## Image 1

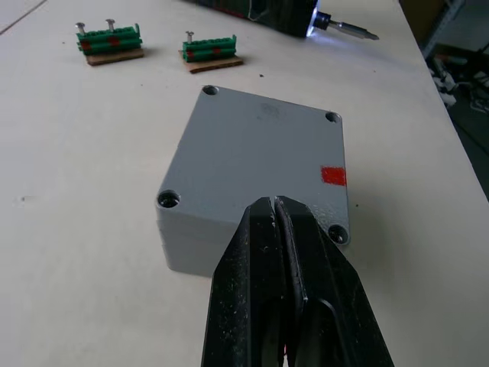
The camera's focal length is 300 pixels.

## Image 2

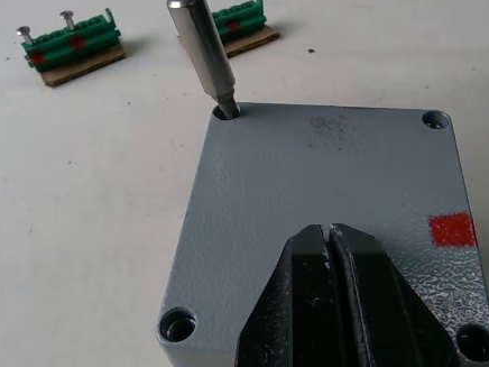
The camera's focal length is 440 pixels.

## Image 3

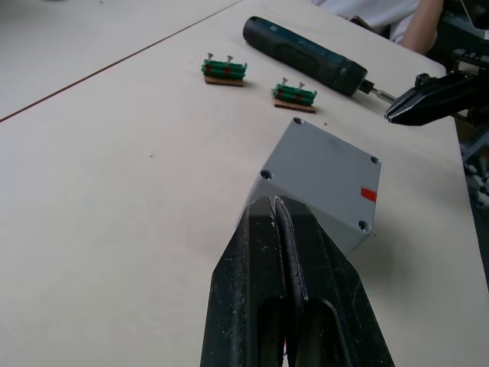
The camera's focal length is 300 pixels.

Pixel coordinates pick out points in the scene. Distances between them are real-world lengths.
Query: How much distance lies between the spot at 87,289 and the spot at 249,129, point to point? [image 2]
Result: Roughly 8.6 cm
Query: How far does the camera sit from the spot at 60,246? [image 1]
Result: Roughly 14.5 cm
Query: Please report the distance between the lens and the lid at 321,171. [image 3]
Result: Roughly 19.3 cm
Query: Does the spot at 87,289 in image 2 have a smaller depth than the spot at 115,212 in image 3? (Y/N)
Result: Y
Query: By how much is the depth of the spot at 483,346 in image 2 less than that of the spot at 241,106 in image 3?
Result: 22.2 cm
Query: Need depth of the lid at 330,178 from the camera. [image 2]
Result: Roughly 11.7 cm
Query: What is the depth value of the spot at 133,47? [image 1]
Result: Roughly 25.0 cm
